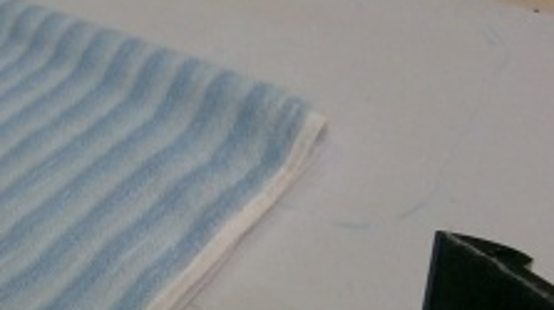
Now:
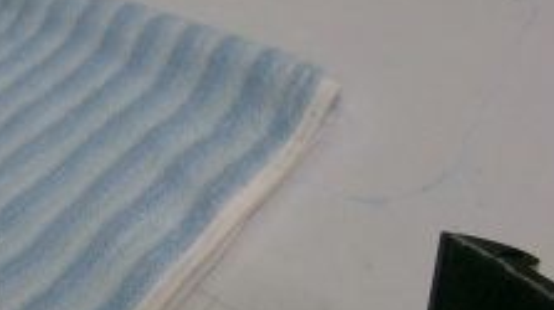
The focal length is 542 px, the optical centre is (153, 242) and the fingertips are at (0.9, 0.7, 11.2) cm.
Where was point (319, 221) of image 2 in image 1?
[305, 244]
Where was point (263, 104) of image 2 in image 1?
[256, 135]
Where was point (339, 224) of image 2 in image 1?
[323, 247]
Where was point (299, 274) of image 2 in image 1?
[285, 292]
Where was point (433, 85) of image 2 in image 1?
[413, 121]
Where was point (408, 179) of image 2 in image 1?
[388, 207]
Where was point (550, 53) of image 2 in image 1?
[522, 93]
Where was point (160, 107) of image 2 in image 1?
[160, 136]
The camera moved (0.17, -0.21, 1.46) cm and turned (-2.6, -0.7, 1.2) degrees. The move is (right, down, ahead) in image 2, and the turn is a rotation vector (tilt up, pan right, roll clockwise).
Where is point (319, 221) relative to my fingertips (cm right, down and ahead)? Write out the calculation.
In image 1: (305, 244)
Lens distortion: small
Without the rotation = (305, 244) rotated by (2.6, 0.7, -1.2) degrees = (312, 216)
Disparity in x = 312 − 319 = -7 px, too small to triangulate
Depth ≈ 18.5 cm
Right of the camera = (x − centre x) × depth / focal length = (319 − 153) × 18.5 / 542 = 5.7 cm
Down from the camera = (y − centre y) × depth / focal length = (221 − 242) × 18.5 / 542 = -0.7 cm
From the fingertips = (right, down, depth) − fingertips = (5.7, -0.7, 18.5) − (0.9, 0.7, 11.2) = (4.8, -1.4, 7.3) cm
Between the fingers? no
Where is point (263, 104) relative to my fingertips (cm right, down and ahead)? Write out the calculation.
In image 1: (256, 135)
Lens distortion: small
Without the rotation = (256, 135) rotated by (2.6, 0.7, -1.2) degrees = (261, 107)
Disparity in y = 107 − 104 = 3 px, too small to triangulate
Depth ≈ 22.5 cm
Right of the camera = (x − centre x) × depth / focal length = (263 − 153) × 22.5 / 542 = 4.6 cm
Down from the camera = (y − centre y) × depth / focal length = (104 − 242) × 22.5 / 542 = -5.7 cm
From the fingertips = (right, down, depth) − fingertips = (4.6, -5.7, 22.5) − (0.9, 0.7, 11.2) = (3.7, -6.4, 11.3) cm
Between the fingers? no
